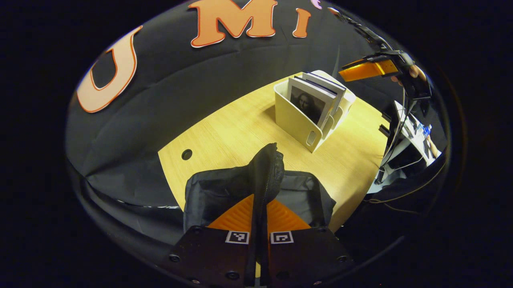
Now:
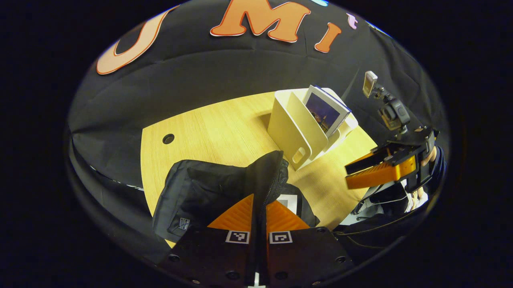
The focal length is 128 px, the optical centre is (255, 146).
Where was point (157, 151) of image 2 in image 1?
[180, 168]
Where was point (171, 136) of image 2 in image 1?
[188, 151]
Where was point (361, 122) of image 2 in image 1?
[359, 94]
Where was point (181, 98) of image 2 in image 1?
[186, 113]
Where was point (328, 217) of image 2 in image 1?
[351, 191]
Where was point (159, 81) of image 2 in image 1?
[159, 102]
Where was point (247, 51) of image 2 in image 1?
[232, 55]
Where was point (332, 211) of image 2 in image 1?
[355, 184]
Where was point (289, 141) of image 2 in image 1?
[298, 127]
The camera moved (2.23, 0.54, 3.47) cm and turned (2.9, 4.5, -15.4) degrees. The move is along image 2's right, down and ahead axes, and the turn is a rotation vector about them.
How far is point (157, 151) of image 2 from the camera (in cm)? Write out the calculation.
Same point in image 1: (180, 168)
Lens distortion: too large to triangulate
Estimated depth ≈ 41.1 cm
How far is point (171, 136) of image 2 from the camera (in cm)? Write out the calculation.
Same point in image 1: (188, 151)
Lens distortion: too large to triangulate
Estimated depth ≈ 46.1 cm
